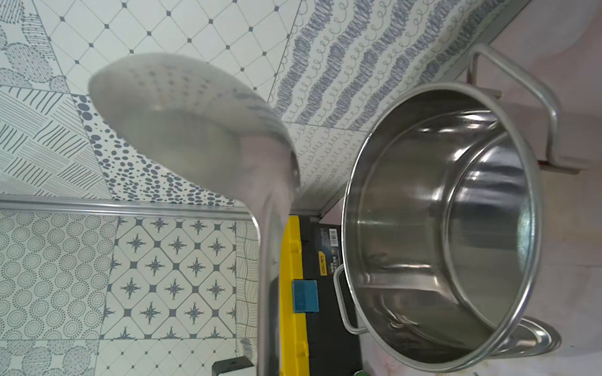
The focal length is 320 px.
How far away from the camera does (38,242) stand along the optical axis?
2.398 ft

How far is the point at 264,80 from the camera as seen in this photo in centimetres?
54.3

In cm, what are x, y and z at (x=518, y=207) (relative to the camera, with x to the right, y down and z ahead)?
(25.8, 2.5, 42.6)

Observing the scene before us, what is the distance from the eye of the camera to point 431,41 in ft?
1.723

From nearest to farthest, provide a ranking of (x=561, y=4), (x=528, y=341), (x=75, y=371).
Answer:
(x=528, y=341) → (x=561, y=4) → (x=75, y=371)

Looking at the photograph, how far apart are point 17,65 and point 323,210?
773mm

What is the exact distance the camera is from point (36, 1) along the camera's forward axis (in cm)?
37.8

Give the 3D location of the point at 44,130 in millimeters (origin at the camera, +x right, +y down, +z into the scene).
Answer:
(-504, -106, 567)

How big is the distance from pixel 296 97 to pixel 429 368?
0.437m

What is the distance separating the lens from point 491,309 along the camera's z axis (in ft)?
1.438

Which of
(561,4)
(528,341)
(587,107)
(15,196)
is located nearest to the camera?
(528,341)

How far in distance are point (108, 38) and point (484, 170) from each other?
1.798ft

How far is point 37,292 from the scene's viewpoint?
682mm

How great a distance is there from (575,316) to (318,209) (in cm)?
74.7

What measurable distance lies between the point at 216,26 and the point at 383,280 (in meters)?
0.403

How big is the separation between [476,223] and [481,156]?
0.086m

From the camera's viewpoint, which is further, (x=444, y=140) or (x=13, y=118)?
(x=13, y=118)

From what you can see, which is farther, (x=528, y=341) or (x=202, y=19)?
(x=202, y=19)

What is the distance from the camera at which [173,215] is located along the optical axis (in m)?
0.883

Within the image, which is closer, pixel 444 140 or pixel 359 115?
pixel 444 140

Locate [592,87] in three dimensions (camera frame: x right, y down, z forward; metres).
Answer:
(0.285, -0.090, 0.373)

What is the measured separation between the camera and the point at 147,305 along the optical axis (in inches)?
29.93

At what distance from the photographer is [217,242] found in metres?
0.902
